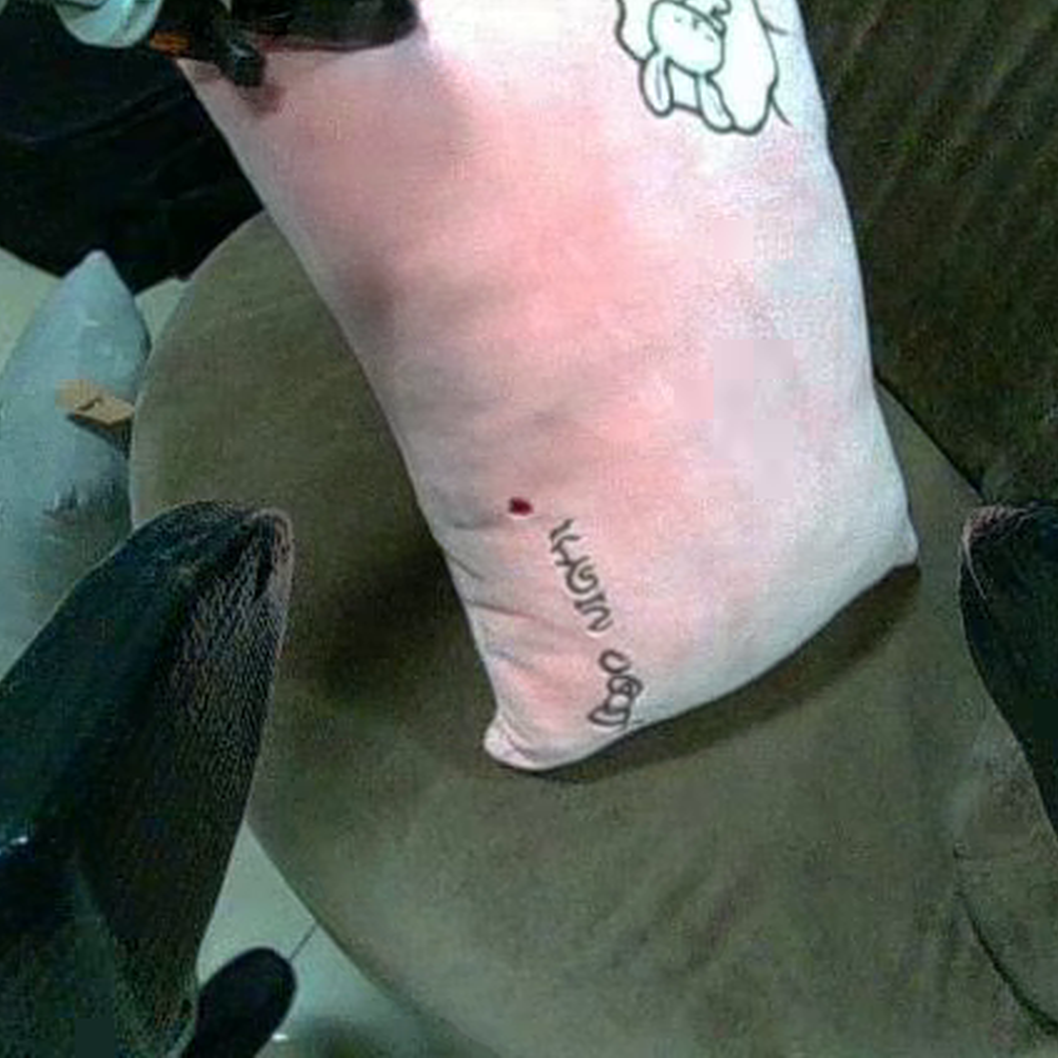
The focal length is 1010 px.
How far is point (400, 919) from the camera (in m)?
0.484
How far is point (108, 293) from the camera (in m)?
0.785
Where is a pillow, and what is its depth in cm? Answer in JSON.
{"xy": [562, 210], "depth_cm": 41.0}
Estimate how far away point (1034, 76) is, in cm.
57.0
